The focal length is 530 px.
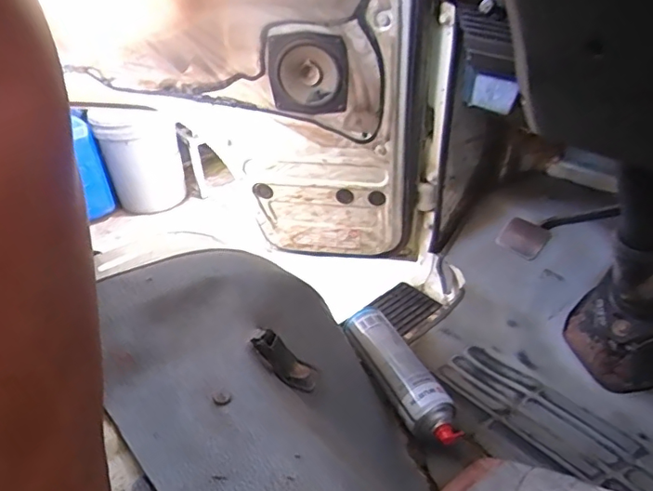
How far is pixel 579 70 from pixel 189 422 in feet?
1.229

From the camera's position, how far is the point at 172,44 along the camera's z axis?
2.674ft

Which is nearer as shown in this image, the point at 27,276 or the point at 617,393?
the point at 27,276

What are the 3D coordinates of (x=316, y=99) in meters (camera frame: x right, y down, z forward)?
(-0.016, -0.226, 0.822)

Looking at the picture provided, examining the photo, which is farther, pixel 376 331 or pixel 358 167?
pixel 358 167

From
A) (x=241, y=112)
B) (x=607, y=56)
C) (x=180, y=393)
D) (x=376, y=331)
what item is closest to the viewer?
(x=607, y=56)

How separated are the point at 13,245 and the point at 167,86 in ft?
2.387

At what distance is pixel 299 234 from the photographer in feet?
3.310

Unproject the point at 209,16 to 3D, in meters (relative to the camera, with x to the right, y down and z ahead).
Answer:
(-0.173, -0.338, 0.782)

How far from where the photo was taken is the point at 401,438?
65.0 cm

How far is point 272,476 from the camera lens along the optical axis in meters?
0.371

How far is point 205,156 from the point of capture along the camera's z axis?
6.993 ft

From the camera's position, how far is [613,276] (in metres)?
0.638

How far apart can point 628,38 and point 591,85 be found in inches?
3.52

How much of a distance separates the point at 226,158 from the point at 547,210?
544mm

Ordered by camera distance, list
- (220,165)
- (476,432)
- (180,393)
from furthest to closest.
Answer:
(220,165) > (476,432) > (180,393)

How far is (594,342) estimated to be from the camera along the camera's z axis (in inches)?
27.47

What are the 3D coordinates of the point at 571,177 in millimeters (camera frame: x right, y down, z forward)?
(448, -125, 961)

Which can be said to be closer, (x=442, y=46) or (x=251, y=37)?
(x=442, y=46)

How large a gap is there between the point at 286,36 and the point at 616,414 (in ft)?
2.211

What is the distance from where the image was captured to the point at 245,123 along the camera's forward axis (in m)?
0.875

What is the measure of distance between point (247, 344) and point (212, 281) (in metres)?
0.079

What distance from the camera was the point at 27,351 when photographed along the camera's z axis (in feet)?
0.713
